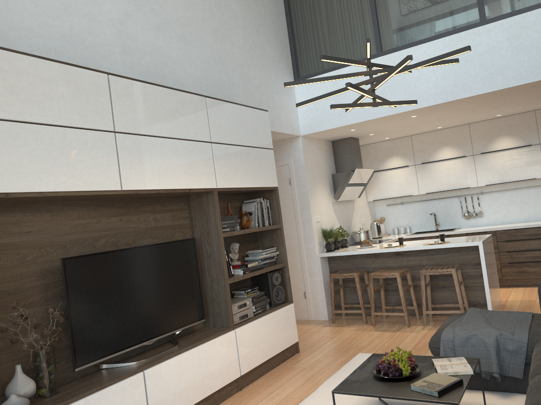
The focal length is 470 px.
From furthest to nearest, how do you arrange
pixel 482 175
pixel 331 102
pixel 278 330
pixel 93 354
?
pixel 482 175, pixel 331 102, pixel 278 330, pixel 93 354

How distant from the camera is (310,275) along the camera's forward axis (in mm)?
6095

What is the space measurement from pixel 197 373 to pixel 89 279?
1.09 m

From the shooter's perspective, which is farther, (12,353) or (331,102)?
(331,102)

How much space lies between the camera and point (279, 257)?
4.78m

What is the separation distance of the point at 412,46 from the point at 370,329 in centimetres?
324

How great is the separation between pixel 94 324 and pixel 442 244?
148 inches

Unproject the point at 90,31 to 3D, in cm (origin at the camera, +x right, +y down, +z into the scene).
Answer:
(-133, -126, 345)

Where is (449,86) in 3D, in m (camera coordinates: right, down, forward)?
(1.95, -1.27, 5.10)

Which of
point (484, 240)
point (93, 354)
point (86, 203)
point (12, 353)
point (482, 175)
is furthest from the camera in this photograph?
point (482, 175)

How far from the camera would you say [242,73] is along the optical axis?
16.8ft

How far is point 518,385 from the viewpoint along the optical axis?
3104mm

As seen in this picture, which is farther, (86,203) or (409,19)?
(409,19)

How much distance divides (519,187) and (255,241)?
14.2ft

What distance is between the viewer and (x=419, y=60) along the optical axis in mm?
5257

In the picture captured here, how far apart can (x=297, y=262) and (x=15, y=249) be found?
3925mm

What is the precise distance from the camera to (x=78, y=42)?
11.0ft

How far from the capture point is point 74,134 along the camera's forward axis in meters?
2.82

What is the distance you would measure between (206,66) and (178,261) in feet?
6.60

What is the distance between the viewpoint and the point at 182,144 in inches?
143

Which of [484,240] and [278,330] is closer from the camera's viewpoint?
[278,330]

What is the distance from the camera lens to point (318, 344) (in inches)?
195

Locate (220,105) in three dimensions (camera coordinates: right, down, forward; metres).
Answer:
(-0.44, -0.85, 4.11)
